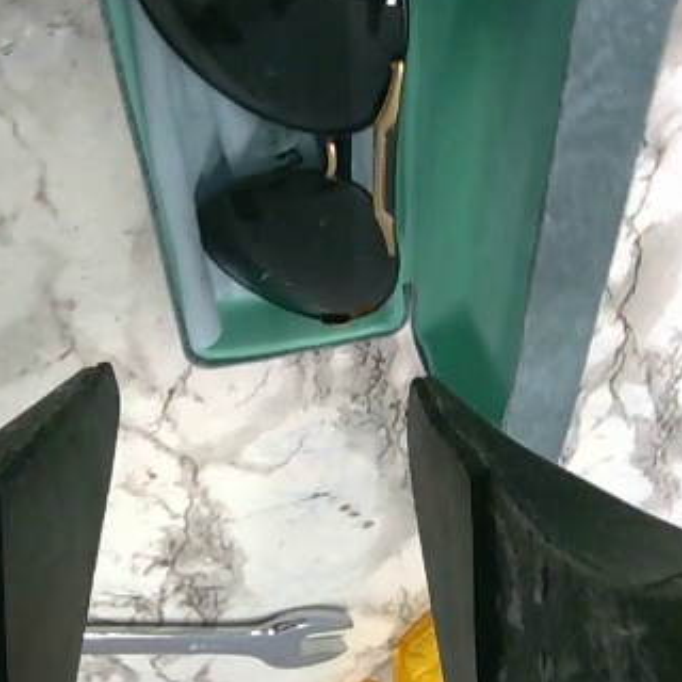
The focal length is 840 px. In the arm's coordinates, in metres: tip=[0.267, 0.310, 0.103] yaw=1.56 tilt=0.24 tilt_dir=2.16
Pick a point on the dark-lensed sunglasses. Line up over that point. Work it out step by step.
Dark-lensed sunglasses: at (282, 65)
Spot straight below the gripper: (207, 169)
Offset right in the image ≈ 0.015 m
Offset up in the image ≈ 0.039 m
Image right, in the arm's axes = (cos(yaw), sin(yaw)) = (cos(1.56), sin(1.56)) = (0.011, 1.000)
Image up, in the arm's axes = (-sin(yaw), cos(yaw)) = (-1.000, 0.011)
Move = offset right × image right + offset up × image up = 0.015 × (0.011, 1.000) + 0.039 × (-1.000, 0.011) = (-0.039, 0.015) m
New position = tip + move = (0.267, 0.310) + (-0.039, 0.015) = (0.228, 0.325) m
Distance to move = √((-0.039)² + 0.015²) = 0.042 m
Already lined up (within 0.02 m)? 0.042 ≥ 0.02, so no
